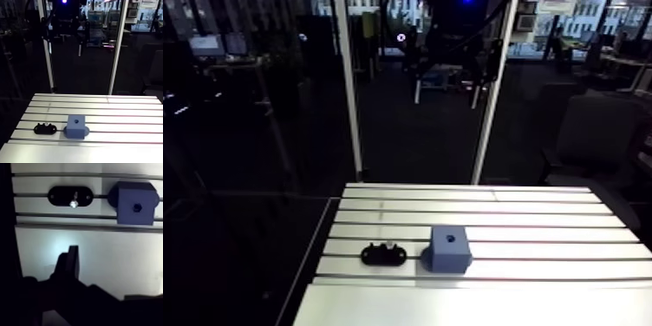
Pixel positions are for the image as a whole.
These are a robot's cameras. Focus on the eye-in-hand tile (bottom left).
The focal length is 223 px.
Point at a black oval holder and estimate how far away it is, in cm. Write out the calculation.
Pixel: (59, 195)
Opposite edges: (47, 196), (93, 196)
Span in the image = 93 − 47 = 46 px
Physical span ≈ 10.6 cm
Depth = focal length × physical span ÷ span in the image = 223 × 10.6 ÷ 46 = 51.4 cm
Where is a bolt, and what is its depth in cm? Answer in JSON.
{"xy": [74, 202], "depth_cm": 46.0}
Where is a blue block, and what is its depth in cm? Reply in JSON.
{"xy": [134, 218], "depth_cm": 44.4}
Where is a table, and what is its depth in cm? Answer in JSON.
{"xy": [151, 249], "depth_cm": 53.7}
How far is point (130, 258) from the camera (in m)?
0.550
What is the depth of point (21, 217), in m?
0.537
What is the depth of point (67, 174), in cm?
49.3
